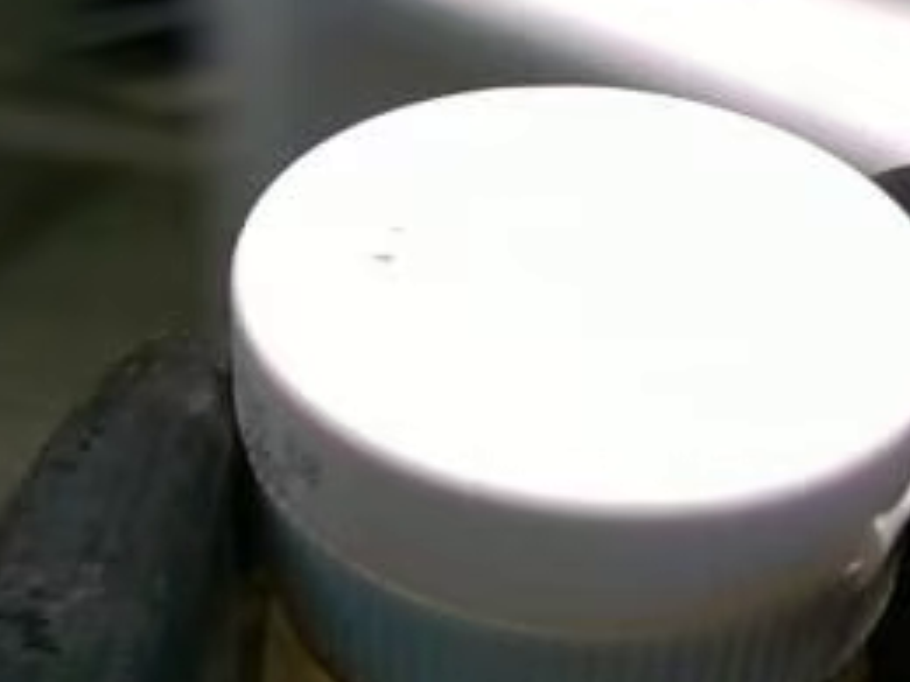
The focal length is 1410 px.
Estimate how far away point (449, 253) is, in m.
0.076
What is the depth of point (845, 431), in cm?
6.5
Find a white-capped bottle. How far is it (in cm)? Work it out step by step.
Pixel: (596, 354)
Edges: (281, 605), (880, 605)
Size in pixels = 880 - 281 = 599 px
Real size ≈ 3.1 cm
Depth = focal length × real size / size in pixels = 1410 × 3.1 / 599 = 7.3 cm
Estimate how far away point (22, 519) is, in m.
0.068
